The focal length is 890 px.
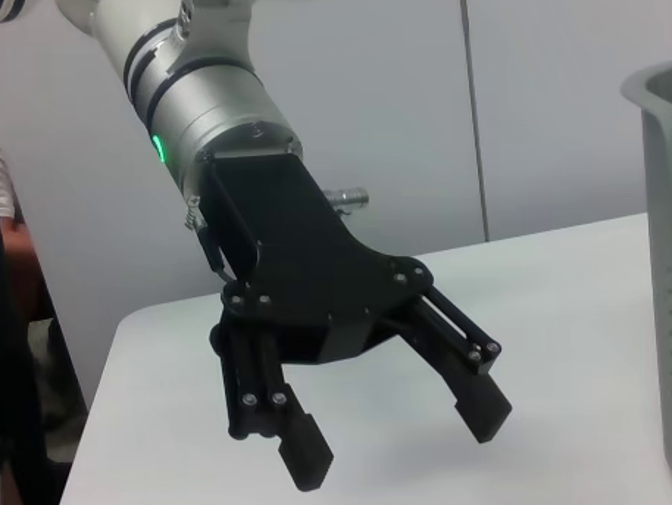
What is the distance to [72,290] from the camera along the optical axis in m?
0.79

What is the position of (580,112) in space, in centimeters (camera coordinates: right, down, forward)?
(20.0, -11.5, 74.0)

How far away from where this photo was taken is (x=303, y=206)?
372 mm

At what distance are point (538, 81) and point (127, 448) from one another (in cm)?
43.0

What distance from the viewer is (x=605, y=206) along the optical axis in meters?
0.78

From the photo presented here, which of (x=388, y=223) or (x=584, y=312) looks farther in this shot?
(x=388, y=223)

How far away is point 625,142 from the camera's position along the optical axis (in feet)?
2.47

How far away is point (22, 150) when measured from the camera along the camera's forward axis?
2.419 feet

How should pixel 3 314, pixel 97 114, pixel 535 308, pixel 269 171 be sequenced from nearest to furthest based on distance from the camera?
pixel 269 171, pixel 535 308, pixel 97 114, pixel 3 314

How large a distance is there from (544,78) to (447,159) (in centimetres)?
10.0

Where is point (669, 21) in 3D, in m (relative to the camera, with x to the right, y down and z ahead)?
(0.261, -0.180, 0.710)

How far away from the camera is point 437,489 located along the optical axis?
455 mm

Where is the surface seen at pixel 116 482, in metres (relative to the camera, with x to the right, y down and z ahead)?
(-0.126, 0.132, 0.509)

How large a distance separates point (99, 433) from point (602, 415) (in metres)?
0.30

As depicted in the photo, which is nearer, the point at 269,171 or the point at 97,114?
the point at 269,171

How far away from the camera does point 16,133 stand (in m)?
0.73

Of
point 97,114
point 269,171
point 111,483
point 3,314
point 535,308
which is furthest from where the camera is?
point 3,314

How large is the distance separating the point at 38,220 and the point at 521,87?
42.0cm

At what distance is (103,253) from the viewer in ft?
2.54

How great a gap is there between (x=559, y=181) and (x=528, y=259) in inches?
4.38

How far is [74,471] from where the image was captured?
1.736ft

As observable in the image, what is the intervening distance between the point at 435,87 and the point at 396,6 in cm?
7.3

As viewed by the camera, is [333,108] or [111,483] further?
[333,108]
